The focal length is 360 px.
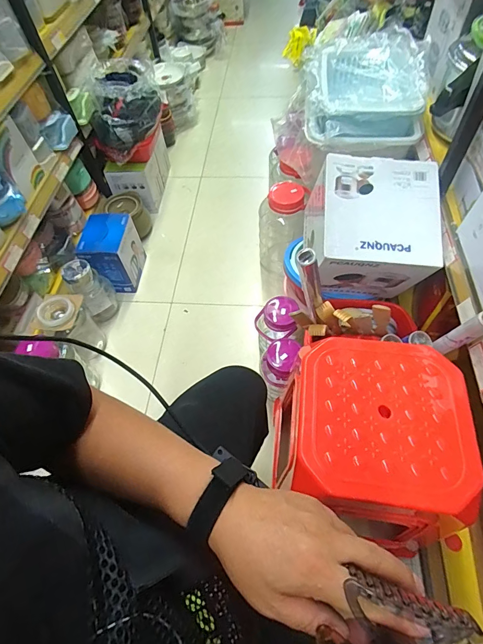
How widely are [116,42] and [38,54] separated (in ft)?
2.529

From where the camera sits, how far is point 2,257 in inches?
40.83

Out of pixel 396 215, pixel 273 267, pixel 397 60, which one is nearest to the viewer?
pixel 396 215

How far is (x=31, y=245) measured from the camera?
47.02 inches

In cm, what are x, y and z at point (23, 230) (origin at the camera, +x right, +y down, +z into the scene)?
(-68.1, -28.6, 112.1)

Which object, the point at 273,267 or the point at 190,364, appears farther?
the point at 273,267

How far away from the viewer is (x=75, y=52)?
1433 mm

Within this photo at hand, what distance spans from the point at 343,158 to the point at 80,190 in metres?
1.107

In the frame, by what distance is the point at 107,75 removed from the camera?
1.472 m

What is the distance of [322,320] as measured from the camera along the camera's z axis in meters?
0.860

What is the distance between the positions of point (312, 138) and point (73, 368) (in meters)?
0.983

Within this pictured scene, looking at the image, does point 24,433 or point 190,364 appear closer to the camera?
point 24,433

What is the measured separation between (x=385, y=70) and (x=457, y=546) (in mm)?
1346

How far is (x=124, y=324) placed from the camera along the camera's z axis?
1433 mm

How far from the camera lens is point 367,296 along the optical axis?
1.060 meters

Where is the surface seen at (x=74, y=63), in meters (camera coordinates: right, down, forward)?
(-0.682, -1.055, 1.466)

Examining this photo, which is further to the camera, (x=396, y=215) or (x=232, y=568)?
(x=396, y=215)

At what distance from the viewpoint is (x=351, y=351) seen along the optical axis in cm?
67.5

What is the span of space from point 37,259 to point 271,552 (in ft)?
4.070

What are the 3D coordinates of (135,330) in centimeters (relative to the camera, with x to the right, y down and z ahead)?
(-41.5, 3.2, 141.0)

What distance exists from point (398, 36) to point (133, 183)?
1142 millimetres

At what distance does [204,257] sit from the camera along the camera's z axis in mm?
1624

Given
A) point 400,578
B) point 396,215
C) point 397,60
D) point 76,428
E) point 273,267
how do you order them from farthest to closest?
1. point 273,267
2. point 397,60
3. point 396,215
4. point 76,428
5. point 400,578
